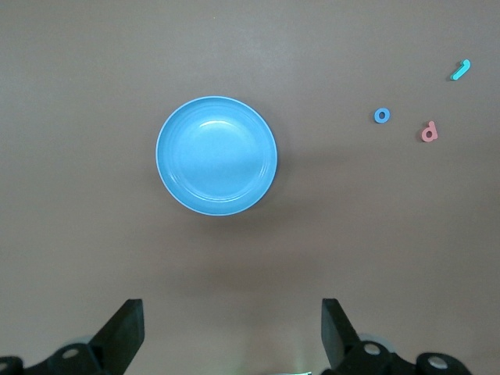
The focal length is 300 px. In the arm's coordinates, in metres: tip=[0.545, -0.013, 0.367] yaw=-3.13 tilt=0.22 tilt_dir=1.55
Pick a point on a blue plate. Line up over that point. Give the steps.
Blue plate: at (217, 154)
Going straight down, the gripper lands at: (247, 161)
Error right in the image ≈ -0.050 m
Error up in the image ≈ 0.013 m
Image right, in the arm's axes = (cos(yaw), sin(yaw)) = (cos(-3.13), sin(-3.13)) = (-1.000, -0.012)
Image up, in the arm's axes = (-sin(yaw), cos(yaw)) = (0.012, -1.000)
Move = error right · image right + error up · image up = -0.050 · (-1.000, -0.012) + 0.013 · (0.012, -1.000) = (0.050, -0.012) m
Target = tip + move = (0.545, -0.013) + (0.050, -0.012) = (0.595, -0.025) m
Length of the move = √(0.050² + (-0.012)²) = 0.051 m
Lined up to begin with (within 0.02 m)? 0.051 ≥ 0.02, so no
